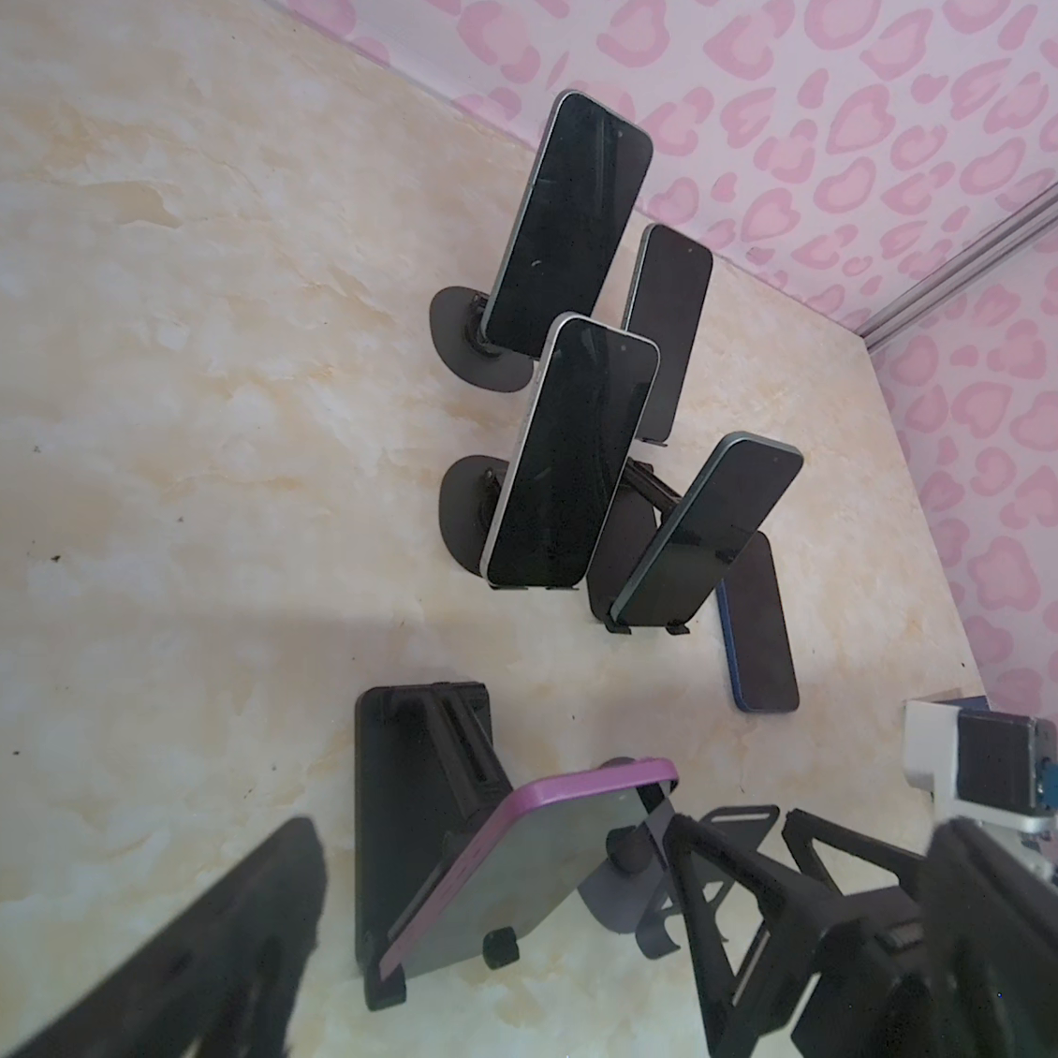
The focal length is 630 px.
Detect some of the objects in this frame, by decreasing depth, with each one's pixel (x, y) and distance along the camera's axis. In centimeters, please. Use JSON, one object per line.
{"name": "black smartphone", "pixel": [759, 655], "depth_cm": 50.5}
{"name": "black smartphone", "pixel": [666, 301], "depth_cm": 47.3}
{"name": "black phone stand", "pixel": [455, 312], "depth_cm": 45.7}
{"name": "black phone stand", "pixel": [469, 492], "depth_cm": 40.4}
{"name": "black smartphone", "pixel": [591, 164], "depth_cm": 37.5}
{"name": "black smartphone", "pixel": [745, 476], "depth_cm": 36.8}
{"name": "black smartphone", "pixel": [593, 381], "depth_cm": 33.5}
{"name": "black phone stand", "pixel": [429, 772], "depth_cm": 30.6}
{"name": "pink smartphone", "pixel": [545, 837], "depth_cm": 21.6}

